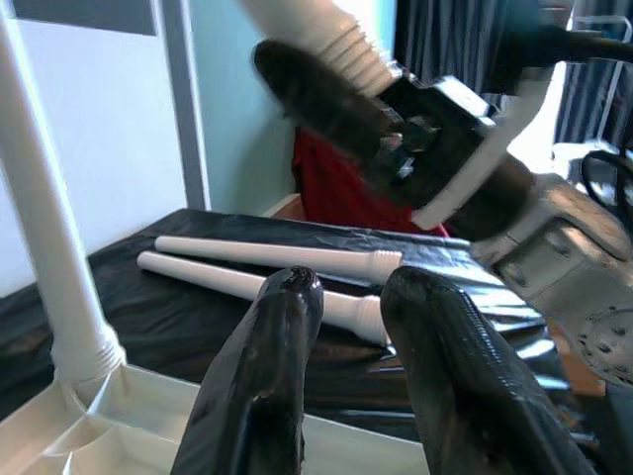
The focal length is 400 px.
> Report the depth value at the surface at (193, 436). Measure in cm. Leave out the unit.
6.0
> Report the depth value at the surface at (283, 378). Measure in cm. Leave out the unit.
6.3
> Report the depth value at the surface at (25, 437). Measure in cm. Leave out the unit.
28.3
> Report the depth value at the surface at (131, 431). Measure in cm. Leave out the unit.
27.0
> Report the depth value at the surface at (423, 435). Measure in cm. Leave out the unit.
7.5
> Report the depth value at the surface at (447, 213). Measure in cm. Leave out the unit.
17.9
